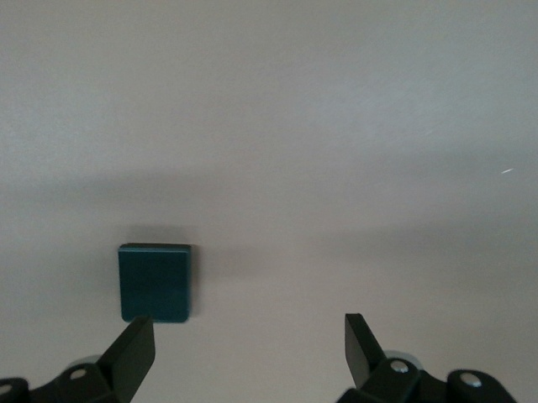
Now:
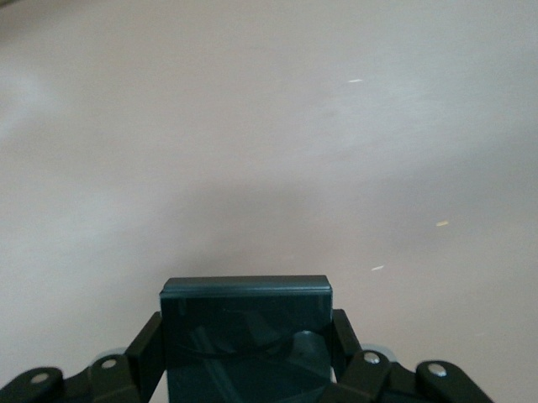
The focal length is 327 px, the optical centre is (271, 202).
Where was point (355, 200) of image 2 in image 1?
[515, 94]
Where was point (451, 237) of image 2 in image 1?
out of view
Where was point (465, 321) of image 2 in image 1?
out of view
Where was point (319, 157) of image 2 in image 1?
[501, 36]
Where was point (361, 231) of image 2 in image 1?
[508, 129]
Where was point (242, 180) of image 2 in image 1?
[416, 31]
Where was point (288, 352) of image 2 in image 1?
out of view
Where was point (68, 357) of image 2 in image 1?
[143, 172]
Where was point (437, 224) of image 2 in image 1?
out of view
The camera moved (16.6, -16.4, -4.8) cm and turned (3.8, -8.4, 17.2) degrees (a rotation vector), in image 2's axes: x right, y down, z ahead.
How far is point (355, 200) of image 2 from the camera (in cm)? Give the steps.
Match in image 1: (515, 94)
Lens distortion: small
Corrected for the turn = (515, 94) rotated by (-3.8, 8.4, -17.2) degrees = (543, 25)
Parallax in x = 543 − 355 = 188 px
Pixels from centre = 543 − 271 = 272 px
Depth = (focal length × move right − pixels from centre × move ahead) ÷ parallax = (327 × 16.6 − 272 × (-4.8)) ÷ 188 = (5428.2 − (-1305.6)) ÷ 188 = 6733.8 ÷ 188 = 35.8 cm
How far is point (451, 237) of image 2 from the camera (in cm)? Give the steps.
Match in image 1: out of view, so can't triangulate
Depth ≈ 35.0 cm
